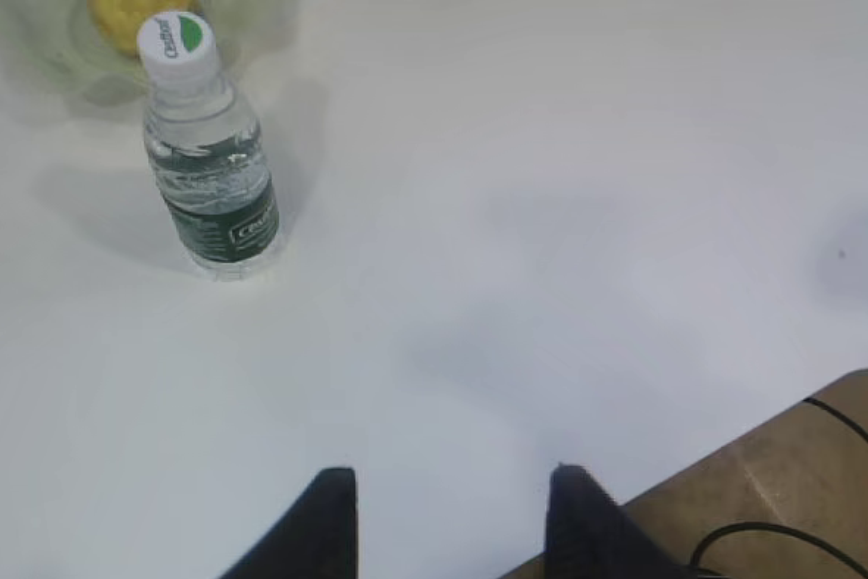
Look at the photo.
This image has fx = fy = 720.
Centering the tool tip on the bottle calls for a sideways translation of 115 mm left.
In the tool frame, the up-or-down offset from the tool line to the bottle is 39 mm up.
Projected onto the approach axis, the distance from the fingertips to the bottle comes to 249 mm.
